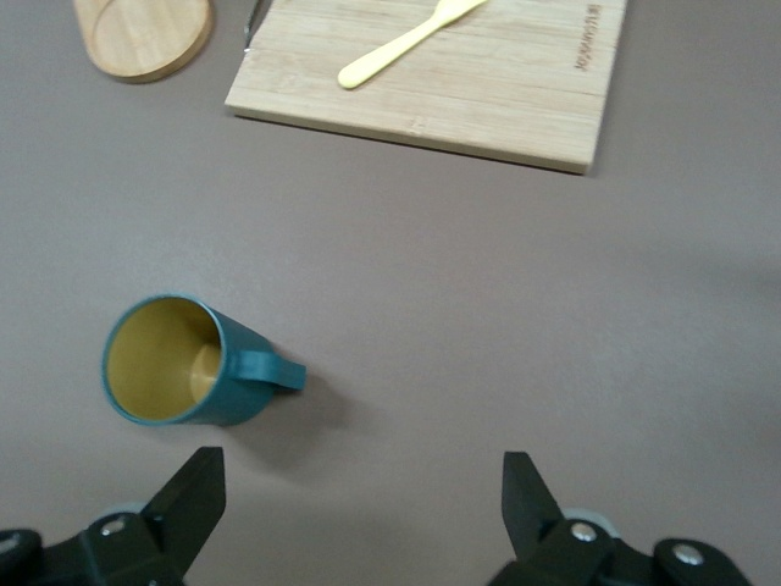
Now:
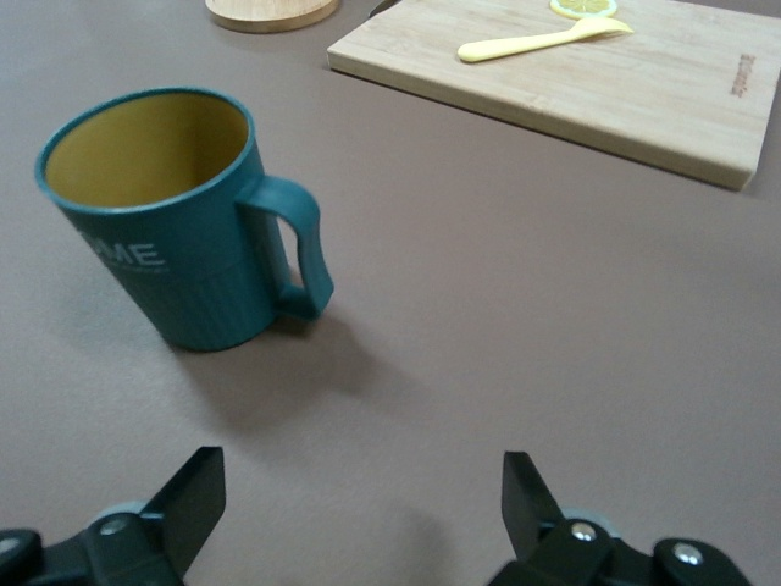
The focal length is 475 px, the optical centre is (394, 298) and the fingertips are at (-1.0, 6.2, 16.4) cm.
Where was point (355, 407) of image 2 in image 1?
[347, 435]
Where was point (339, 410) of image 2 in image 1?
[337, 440]
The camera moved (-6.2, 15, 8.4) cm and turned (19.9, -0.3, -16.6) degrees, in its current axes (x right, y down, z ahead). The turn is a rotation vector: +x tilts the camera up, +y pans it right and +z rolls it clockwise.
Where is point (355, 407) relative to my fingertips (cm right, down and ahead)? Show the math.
Match in image 1: (347, 435)
Lens distortion: small
With the camera's turn undone = (347, 435) rotated by (-19.9, 0.3, 16.6) degrees = (271, 616)
Shift in y = 616 - 407 = 209 px
Pixels from centre = 616 - 298 = 318 px
Depth = (focal length * move down - pixels from centre * move ahead) / shift = (475 * 15 - 318 * 8.4) / 209 = (7125 - 2671.2) / 209 = 4453.8 / 209 = 21.3 cm
Right of the camera = (x - centre x) * depth / focal length = (355 - 394) * 21.3 / 475 = -1.7 cm
Down from the camera = (y - centre y) * depth / focal length = (407 - 298) * 21.3 / 475 = 4.9 cm
From the fingertips = (right, down, depth) - fingertips = (-1.7, 4.9, 21.3) - (-1.0, 6.2, 16.4) = (-0.7, -1.3, 4.9) cm
Would the fingertips close on that exact spot? no
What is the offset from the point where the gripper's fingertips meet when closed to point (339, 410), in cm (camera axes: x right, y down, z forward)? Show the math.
Match in image 1: (337, 440)
Lens distortion: small
With the camera's turn undone = (337, 440) rotated by (-19.9, 0.3, 16.6) degrees = (258, 619)
Shift in y = 619 - 410 = 209 px
Pixels from centre = 619 - 298 = 321 px
Depth = (focal length * move down - pixels from centre * move ahead) / shift = (475 * 15 - 321 * 8.4) / 209 = (7125 - 2696.4) / 209 = 4428.6 / 209 = 21.2 cm
Right of the camera = (x - centre x) * depth / focal length = (339 - 394) * 21.2 / 475 = -2.5 cm
Down from the camera = (y - centre y) * depth / focal length = (410 - 298) * 21.2 / 475 = 5.0 cm
From the fingertips = (right, down, depth) - fingertips = (-2.5, 5.0, 21.2) - (-1.0, 6.2, 16.4) = (-1.5, -1.2, 4.8) cm
Would the fingertips close on that exact spot? no
